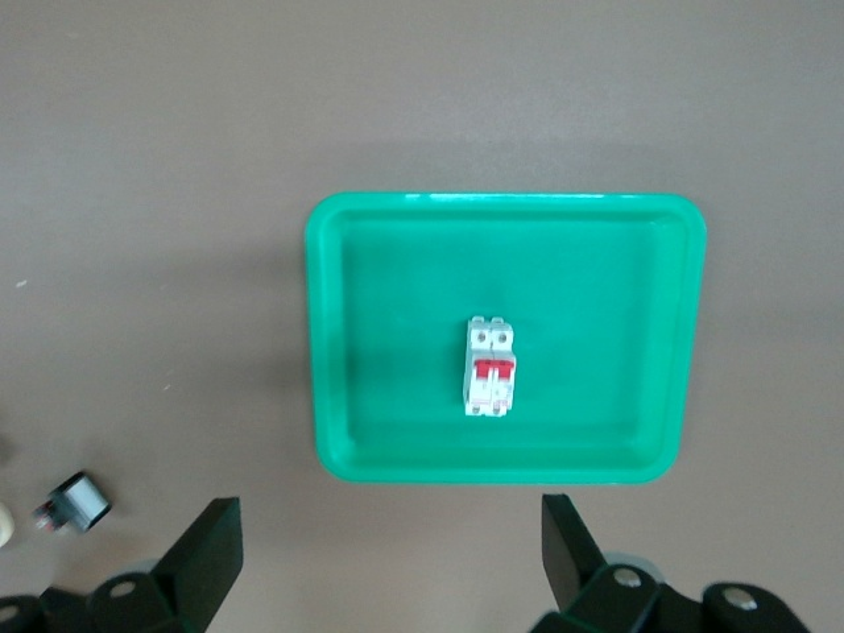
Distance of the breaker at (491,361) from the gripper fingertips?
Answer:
25.0 centimetres.
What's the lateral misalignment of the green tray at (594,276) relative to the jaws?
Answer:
From here, 16.4 centimetres to the right.
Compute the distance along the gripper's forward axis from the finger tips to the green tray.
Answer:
Roughly 29.7 centimetres ahead of the tips.
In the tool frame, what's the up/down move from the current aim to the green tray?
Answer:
Looks like 6.3 centimetres up.
